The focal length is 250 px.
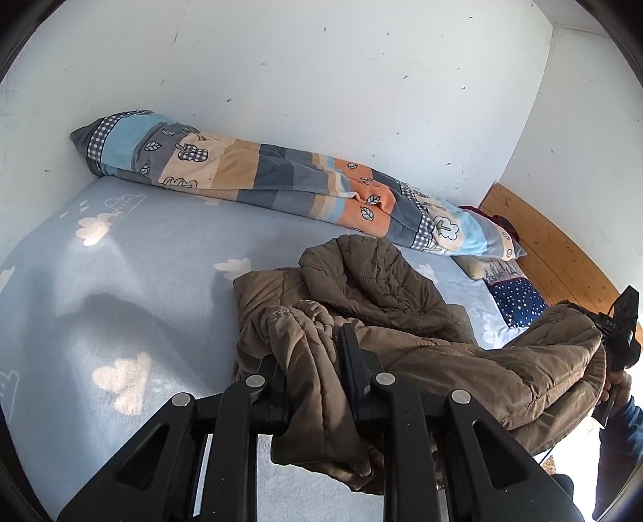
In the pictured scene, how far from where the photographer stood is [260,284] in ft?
1.235

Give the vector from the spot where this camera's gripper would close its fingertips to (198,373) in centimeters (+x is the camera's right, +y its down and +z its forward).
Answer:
(-16.5, 10.7, 15.6)

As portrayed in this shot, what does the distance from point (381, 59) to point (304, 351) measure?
4.065 ft

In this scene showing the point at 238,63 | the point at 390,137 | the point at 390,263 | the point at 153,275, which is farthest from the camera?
the point at 390,137

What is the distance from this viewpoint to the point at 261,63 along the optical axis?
770 mm

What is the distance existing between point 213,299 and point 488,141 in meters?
1.579

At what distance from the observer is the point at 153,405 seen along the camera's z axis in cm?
22.4

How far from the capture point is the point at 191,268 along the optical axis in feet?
1.423

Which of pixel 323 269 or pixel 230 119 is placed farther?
pixel 230 119

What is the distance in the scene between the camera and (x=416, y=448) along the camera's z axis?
0.046m

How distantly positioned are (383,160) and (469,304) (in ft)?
2.634

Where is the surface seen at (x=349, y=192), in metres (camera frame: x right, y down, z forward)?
(0.094, -0.245, 0.770)

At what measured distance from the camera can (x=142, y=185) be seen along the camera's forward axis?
1.939 feet

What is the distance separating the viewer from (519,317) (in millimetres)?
703

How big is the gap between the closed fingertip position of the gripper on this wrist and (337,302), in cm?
23.4

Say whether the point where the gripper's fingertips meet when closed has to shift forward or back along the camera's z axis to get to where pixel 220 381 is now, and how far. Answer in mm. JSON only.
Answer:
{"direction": "forward", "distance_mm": 161}

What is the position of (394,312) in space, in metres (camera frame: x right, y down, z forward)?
(0.121, 0.071, 0.387)

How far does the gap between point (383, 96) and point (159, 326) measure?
1.205 meters

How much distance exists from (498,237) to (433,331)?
0.754 m

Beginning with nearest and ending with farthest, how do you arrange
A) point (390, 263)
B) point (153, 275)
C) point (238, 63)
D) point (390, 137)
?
point (153, 275)
point (390, 263)
point (238, 63)
point (390, 137)

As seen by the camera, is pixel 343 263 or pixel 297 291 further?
pixel 343 263

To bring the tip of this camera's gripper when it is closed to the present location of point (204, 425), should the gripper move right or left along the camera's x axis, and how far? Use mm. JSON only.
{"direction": "left", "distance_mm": 37}

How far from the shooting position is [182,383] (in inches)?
10.46

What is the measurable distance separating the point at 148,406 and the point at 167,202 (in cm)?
54.5

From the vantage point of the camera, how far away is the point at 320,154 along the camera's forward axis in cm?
101.4

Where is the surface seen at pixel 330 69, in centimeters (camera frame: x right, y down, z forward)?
(4.7, -86.9, 82.5)

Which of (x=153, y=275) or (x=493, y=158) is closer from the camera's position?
(x=153, y=275)
